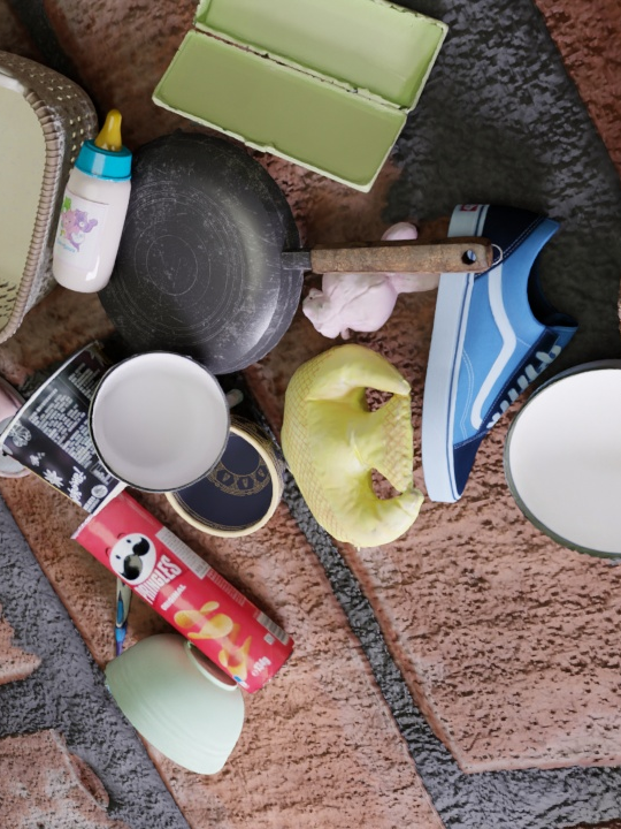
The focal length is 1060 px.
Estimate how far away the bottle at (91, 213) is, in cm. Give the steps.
Edges: (116, 110), (76, 292)
Real size ≈ 14.8 cm
Size in the image = √((116 - 76)² + (292 - 110)²) = 186 px
Distance from the camera = focal length × real size / size in the image = 1060 × 14.8 / 186 = 84.3 cm
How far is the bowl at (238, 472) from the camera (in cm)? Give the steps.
Edges: (272, 442), (196, 529)
Real size ≈ 10.4 cm
Size in the image = √((272 - 196)² + (529 - 442)²) = 116 px
Distance from the camera = focal length × real size / size in the image = 1060 × 10.4 / 116 = 95.0 cm
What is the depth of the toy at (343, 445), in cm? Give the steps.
Edges: (339, 345), (362, 547)
Real size ≈ 16.9 cm
Size in the image = √((362 - 339)² + (547 - 345)²) = 203 px
Distance from the camera = focal length × real size / size in the image = 1060 × 16.9 / 203 = 88.2 cm
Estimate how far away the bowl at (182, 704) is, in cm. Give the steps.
Edges: (110, 661), (225, 762)
Real size ≈ 15.1 cm
Size in the image = √((225 - 110)² + (762 - 661)²) = 153 px
Distance from the camera = focal length × real size / size in the image = 1060 × 15.1 / 153 = 104.6 cm
